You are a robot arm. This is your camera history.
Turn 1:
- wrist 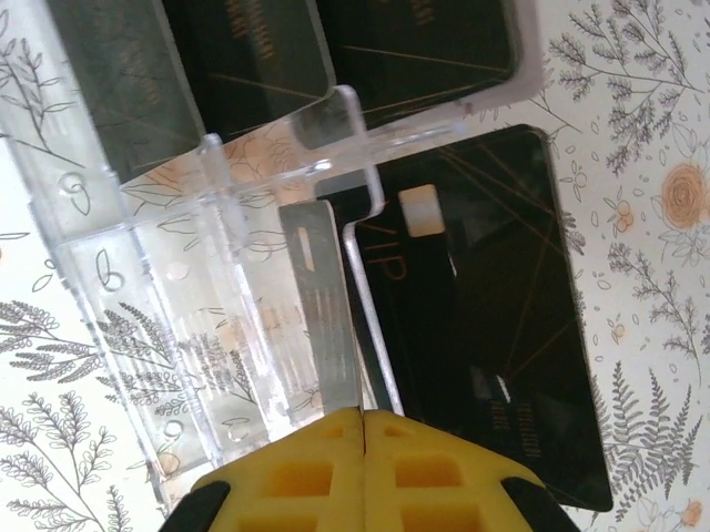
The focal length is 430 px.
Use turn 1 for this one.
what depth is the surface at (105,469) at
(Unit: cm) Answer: About 16.2 centimeters.
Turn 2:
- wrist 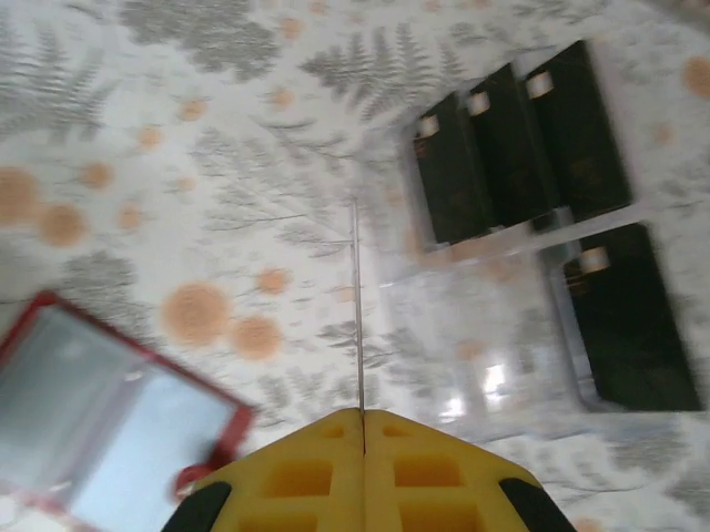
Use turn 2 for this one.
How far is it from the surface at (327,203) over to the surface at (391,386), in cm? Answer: About 13.1 centimeters.
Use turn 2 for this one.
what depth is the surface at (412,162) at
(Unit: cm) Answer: About 27.2 centimeters.
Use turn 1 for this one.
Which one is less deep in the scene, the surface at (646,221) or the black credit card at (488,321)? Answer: The black credit card at (488,321).
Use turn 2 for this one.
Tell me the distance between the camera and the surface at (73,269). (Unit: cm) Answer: About 27.7 centimeters.
